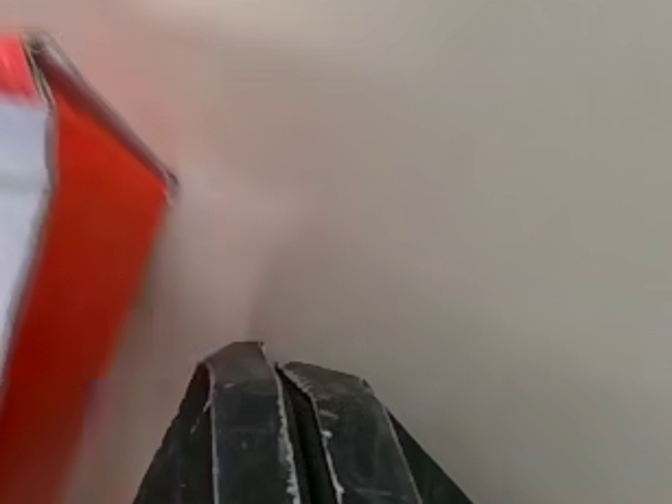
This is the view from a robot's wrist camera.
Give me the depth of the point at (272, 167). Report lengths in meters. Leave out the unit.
0.108
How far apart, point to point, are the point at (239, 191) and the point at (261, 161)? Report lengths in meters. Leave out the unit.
0.005
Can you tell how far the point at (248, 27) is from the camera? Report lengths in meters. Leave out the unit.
0.109
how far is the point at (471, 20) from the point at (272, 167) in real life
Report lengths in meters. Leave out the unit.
0.028
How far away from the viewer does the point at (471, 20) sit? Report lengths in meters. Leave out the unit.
0.104
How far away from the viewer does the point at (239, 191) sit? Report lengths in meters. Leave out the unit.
0.109
